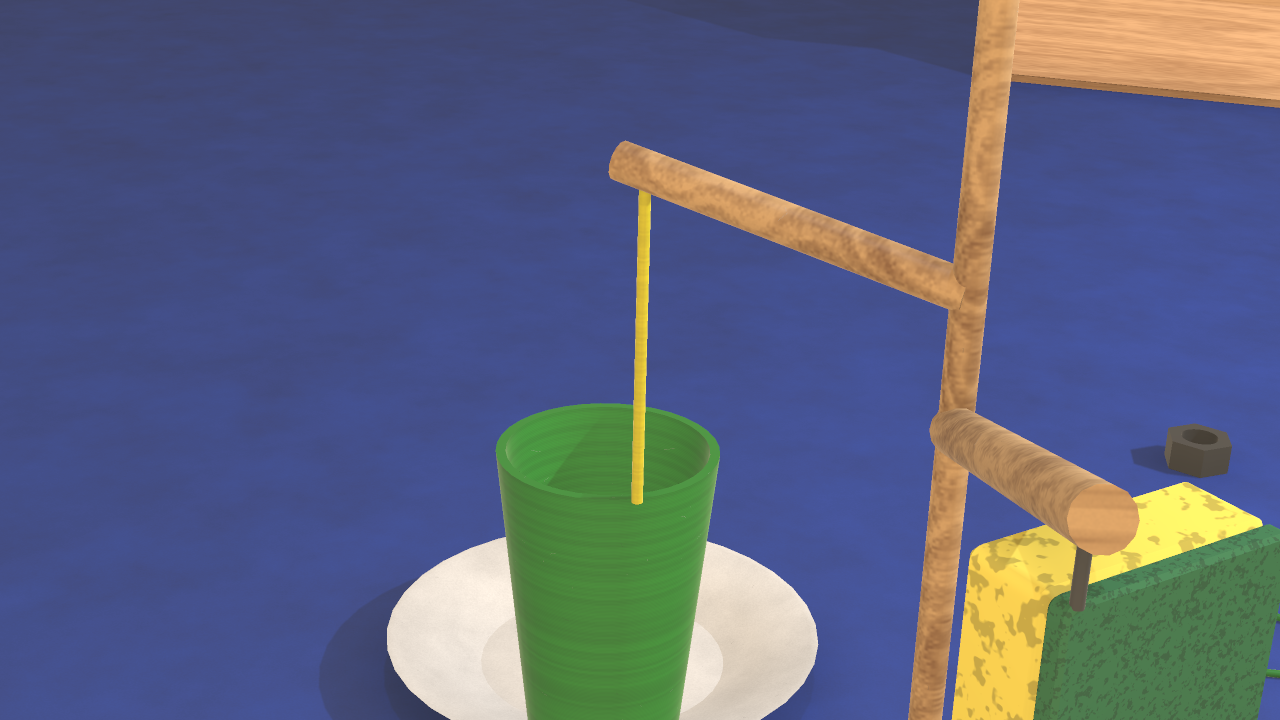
[request] how far between the cup at (605, 558) and the spot at pixel (329, 373)
[reply] approximately 589 mm
[request] how far between the spot at pixel (514, 689) and the nut at (1198, 450)
[reply] approximately 429 mm
[request] how far between the spot at pixel (702, 659) and the spot at pixel (702, 612)
[reply] approximately 36 mm
